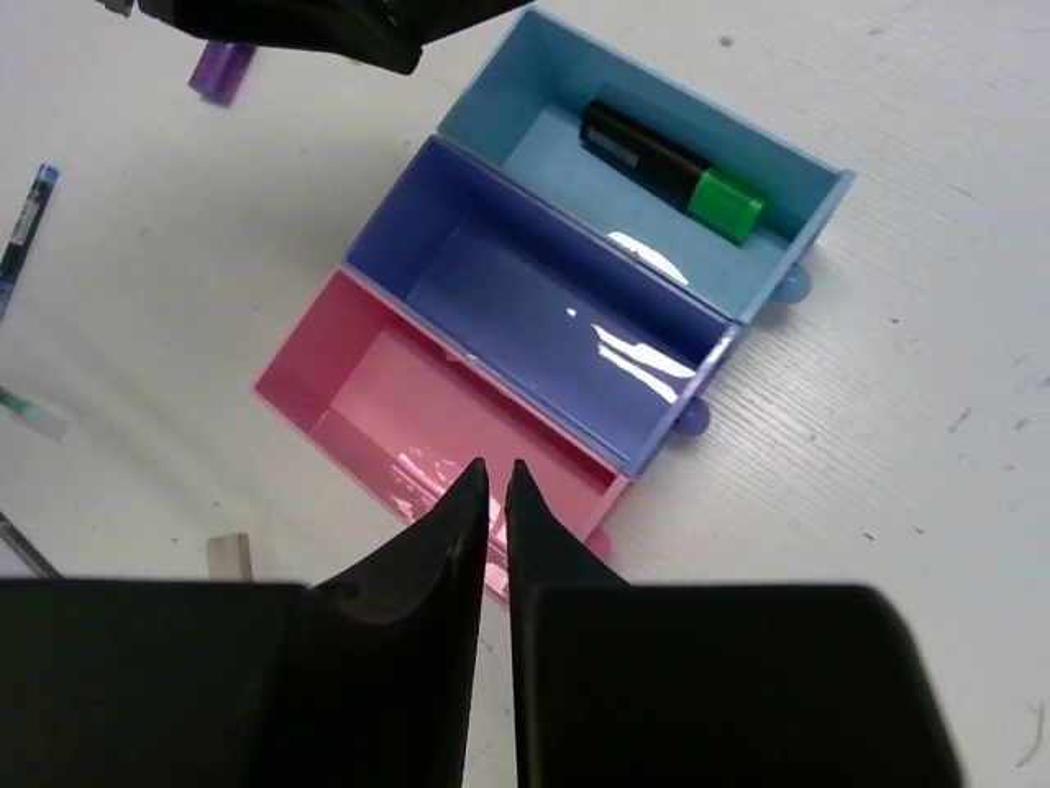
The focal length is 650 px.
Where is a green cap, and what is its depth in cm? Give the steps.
Position in the image: (724, 201)
Opposite edges: (696, 186), (757, 222)
Size in pixels = √((757 − 696)² + (222 − 186)²) = 71 px
Real size ≈ 3.4 cm
Distance = focal length × real size / size in pixels = 650 × 3.4 / 71 = 31.1 cm
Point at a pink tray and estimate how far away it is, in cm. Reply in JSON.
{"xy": [384, 398], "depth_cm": 35.9}
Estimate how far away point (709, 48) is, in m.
0.346
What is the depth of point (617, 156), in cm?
33.4
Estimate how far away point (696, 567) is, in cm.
31.4
